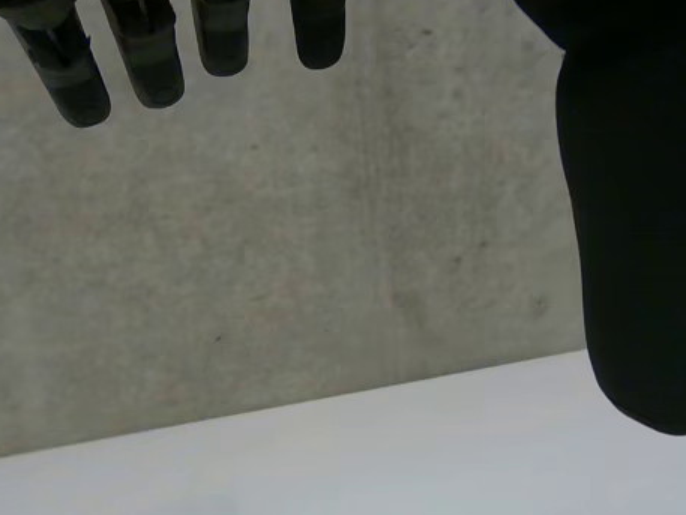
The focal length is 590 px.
> Determine whether the spot at column 6, row 251 or the spot at column 418, row 347 is closer to the camera.
spot at column 6, row 251
> Determine whether the spot at column 102, row 173 or the spot at column 407, row 367 is closer to the camera.
spot at column 102, row 173
> For this image, determine the depth of the spot at column 500, row 48. Report lengths in cm. Leave out the unit.
70.6
> From this vantage point, how far off is the spot at column 484, row 413? Report lengths in cm. Leave out the unit.
65.7
> If I'm looking through this camera, how far away is the spot at column 150, row 240? Report lengths in cm. Leave out the unit.
66.3
